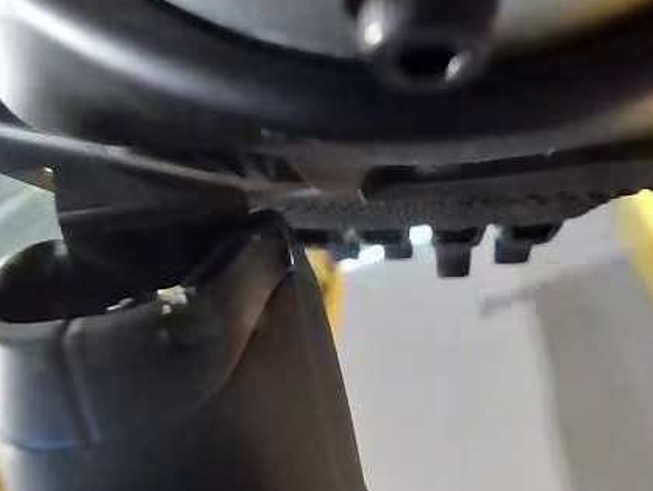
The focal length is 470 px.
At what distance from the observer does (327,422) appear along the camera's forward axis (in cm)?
6.9

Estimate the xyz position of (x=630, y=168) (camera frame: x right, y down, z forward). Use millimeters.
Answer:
(42, -11, 62)

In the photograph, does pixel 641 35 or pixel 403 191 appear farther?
pixel 403 191

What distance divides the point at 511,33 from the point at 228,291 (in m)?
0.04

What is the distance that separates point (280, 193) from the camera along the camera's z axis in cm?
7.4

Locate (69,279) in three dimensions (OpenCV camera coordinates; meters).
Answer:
(-0.035, 0.005, 0.068)

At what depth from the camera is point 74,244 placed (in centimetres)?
6.7

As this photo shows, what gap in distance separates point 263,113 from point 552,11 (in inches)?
1.27

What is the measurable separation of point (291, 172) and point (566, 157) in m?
0.04

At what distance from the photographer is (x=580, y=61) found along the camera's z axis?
0.169 ft

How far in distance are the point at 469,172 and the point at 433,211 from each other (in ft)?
0.04

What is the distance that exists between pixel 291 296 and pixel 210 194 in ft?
0.06

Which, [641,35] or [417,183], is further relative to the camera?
[417,183]

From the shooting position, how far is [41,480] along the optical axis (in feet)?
0.17

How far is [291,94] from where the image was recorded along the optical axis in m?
0.06

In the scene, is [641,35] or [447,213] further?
[447,213]

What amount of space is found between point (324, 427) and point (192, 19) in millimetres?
54

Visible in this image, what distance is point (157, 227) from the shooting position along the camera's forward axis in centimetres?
6.6

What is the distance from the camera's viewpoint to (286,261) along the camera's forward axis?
7.0 cm

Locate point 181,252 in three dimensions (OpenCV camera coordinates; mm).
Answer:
(-20, 1, 67)

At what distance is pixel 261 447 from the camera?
57 mm
